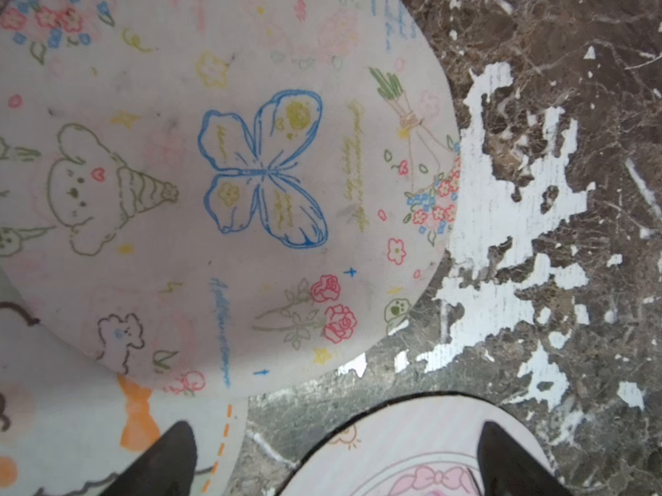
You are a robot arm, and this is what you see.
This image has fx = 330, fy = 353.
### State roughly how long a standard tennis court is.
A standard tennis court is about 24 metres (78 feet) long.

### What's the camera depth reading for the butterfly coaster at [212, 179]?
126 millimeters

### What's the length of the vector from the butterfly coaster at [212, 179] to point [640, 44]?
227 millimeters

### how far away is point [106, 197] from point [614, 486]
312 millimeters

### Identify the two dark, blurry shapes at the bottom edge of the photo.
Gripper fingertips

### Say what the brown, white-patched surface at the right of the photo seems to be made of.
Stone or marble-like material

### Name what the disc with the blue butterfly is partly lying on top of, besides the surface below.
Another round disc with orange designs

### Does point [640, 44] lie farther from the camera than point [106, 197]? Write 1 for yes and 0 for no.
1

